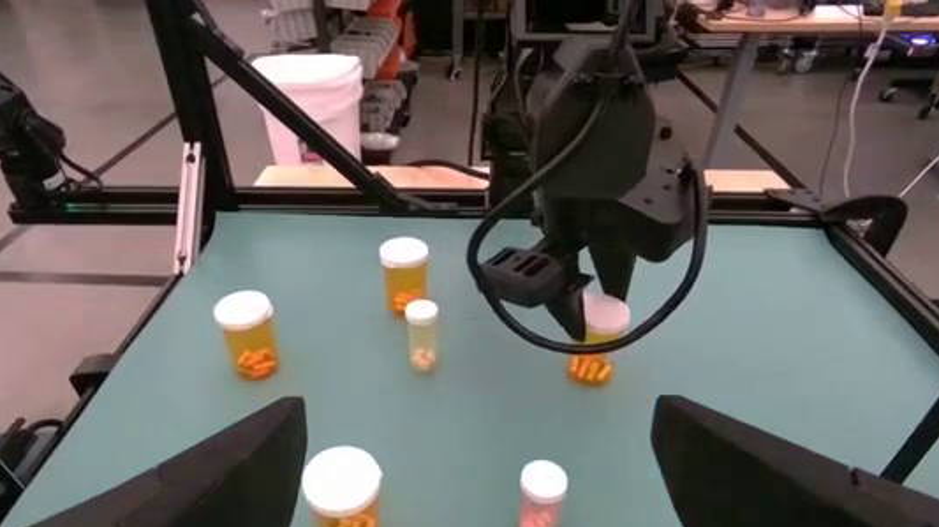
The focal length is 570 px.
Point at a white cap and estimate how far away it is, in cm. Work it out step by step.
Location: (340, 485)
Opposite edges: (307, 498), (375, 464)
Span in the image = √((375 − 307)² + (498 − 464)²) = 76 px
Real span ≈ 4.3 cm
Distance from the camera = focal length × real span / span in the image = 570 × 4.3 / 76 = 32.2 cm
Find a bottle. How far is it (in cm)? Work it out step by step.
Location: (423, 311)
Opposite edges: (421, 300), (421, 371)
Span in the image = 371 − 300 = 71 px
Real span ≈ 6.3 cm
Distance from the camera = focal length × real span / span in the image = 570 × 6.3 / 71 = 50.6 cm
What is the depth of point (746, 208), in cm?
69.0
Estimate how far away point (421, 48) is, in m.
4.168
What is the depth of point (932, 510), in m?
0.063
